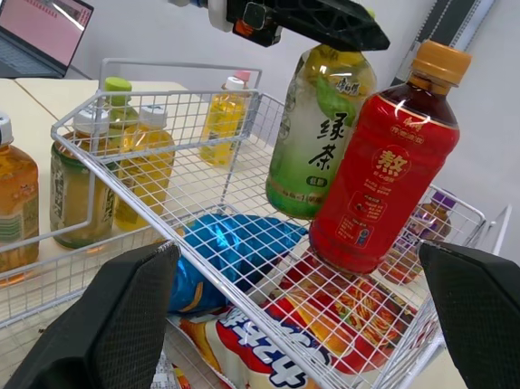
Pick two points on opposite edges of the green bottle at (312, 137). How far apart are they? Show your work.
True size ≈ 12.1 cm
Opposite edges: (283, 213), (345, 53)
Size in pixels = sqrt((345 - 283)^2 + (213 - 53)^2) = 172 px
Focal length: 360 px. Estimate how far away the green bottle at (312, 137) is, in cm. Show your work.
Depth = focal length * true size / size in pixels = 360 * 12.1 / 172 = 25.3 cm
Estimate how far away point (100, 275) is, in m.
0.073
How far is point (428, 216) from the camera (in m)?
0.498
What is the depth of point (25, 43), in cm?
103.6
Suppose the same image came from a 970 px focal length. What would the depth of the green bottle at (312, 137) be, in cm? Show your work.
Depth = focal length * true size / size in pixels = 970 * 12.1 / 172 = 68.2 cm
